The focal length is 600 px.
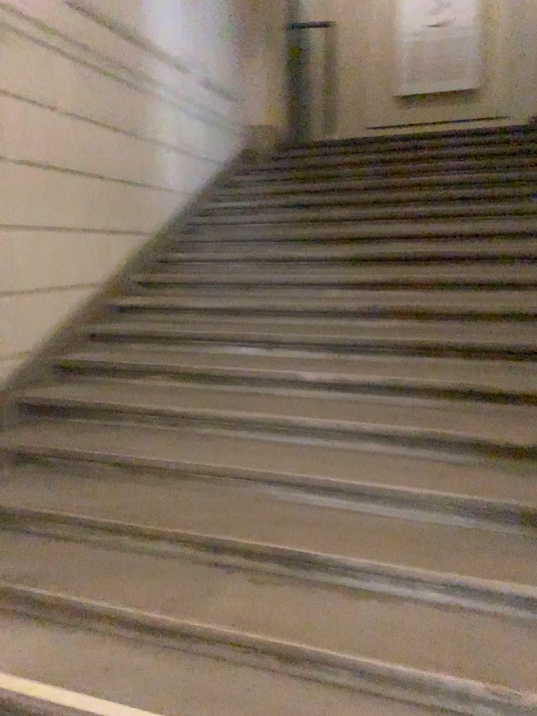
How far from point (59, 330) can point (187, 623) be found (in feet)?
7.03

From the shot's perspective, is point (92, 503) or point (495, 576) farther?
point (92, 503)

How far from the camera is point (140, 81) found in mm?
4395

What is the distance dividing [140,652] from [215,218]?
3.62 m

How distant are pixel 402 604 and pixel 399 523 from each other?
0.31m

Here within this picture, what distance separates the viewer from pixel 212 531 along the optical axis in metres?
2.26

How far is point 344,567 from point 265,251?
8.57ft

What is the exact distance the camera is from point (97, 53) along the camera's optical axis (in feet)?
12.7

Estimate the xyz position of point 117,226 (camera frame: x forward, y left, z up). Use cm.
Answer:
(414, 105, 89)

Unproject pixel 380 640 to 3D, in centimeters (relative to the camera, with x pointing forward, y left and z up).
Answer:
(180, -33, -86)

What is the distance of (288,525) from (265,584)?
0.24m

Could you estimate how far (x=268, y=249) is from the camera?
4.25 metres

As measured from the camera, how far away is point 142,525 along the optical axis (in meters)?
2.34

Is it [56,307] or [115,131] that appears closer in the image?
[56,307]

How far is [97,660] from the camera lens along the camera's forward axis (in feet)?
6.35

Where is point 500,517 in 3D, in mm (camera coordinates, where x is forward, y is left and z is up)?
(2197, -847, -592)

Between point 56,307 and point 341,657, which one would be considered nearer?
point 341,657

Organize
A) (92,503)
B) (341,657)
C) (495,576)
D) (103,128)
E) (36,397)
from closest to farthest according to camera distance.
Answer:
(341,657)
(495,576)
(92,503)
(36,397)
(103,128)

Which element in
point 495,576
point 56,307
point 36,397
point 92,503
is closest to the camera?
point 495,576

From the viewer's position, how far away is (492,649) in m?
1.76

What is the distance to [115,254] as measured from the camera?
4.12 metres

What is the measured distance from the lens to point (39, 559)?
2283mm

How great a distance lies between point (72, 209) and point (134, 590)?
243cm
